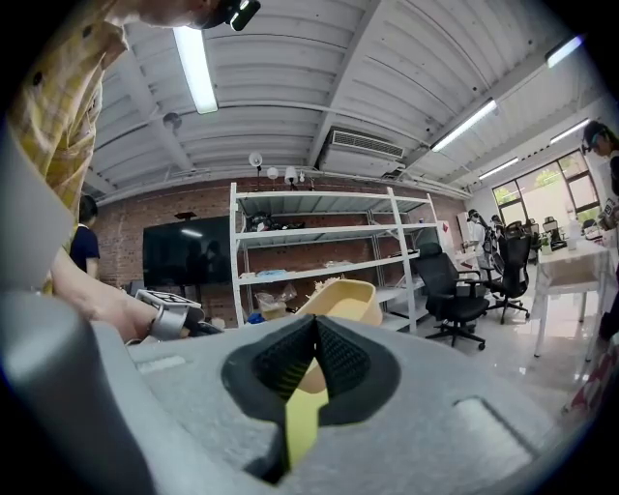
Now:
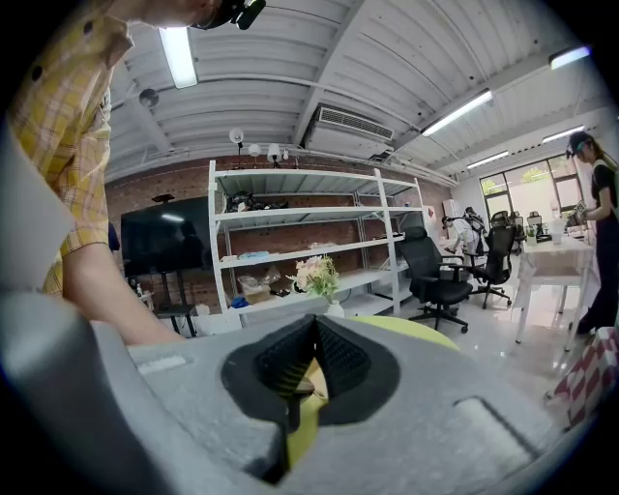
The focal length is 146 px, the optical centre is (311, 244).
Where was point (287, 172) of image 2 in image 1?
[303, 194]
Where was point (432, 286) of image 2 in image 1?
[449, 303]
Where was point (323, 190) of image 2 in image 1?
[338, 210]
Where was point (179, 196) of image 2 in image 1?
[200, 214]
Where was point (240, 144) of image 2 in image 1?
[259, 167]
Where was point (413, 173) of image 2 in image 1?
[425, 188]
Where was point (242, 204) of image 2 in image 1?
[261, 224]
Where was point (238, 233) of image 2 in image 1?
[256, 251]
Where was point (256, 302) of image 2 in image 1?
[272, 318]
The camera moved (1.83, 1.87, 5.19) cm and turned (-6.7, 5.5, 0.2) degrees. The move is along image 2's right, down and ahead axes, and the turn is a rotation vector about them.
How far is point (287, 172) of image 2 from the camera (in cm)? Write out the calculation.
Match in image 1: (303, 194)
Lens distortion: small
Without the rotation = (303, 194) rotated by (6.7, -5.5, -0.2) degrees = (288, 173)
Parallax in x = 288 − 287 = 1 px, too small to triangulate
Depth ≈ 147.4 cm
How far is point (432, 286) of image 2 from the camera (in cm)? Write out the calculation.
Match in image 1: (449, 303)
Lens distortion: too large to triangulate
Depth ≈ 128.3 cm
